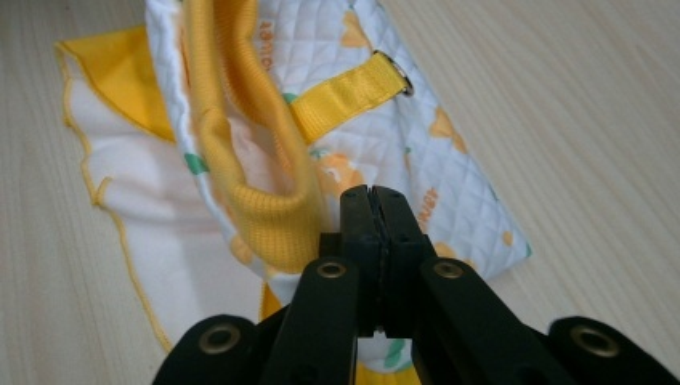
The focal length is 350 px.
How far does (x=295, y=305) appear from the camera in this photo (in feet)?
0.197

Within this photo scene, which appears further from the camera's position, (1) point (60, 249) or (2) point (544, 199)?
(2) point (544, 199)

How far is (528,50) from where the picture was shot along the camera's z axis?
0.221 metres

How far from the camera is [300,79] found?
0.480ft

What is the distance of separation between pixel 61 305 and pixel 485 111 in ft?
0.791

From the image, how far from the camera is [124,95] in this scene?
0.605ft

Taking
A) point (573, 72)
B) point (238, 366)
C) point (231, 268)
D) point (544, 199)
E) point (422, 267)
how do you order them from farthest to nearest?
1. point (573, 72)
2. point (544, 199)
3. point (231, 268)
4. point (422, 267)
5. point (238, 366)

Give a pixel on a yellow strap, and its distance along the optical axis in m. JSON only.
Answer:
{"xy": [345, 92], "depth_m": 0.142}

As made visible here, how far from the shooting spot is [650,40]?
23.2 centimetres

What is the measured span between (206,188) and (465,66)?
0.597 ft

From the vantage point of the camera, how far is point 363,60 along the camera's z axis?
149 mm

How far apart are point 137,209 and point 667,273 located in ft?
0.918

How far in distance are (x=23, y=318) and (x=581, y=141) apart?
30.3cm

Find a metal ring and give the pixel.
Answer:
(398,72)

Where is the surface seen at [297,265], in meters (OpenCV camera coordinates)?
(-0.011, 0.020, 0.095)

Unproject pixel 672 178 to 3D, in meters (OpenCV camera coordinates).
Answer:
(0.194, -0.008, 0.202)

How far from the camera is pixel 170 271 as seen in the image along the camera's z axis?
0.167m

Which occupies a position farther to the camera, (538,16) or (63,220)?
(538,16)

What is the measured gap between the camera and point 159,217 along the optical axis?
0.175 meters
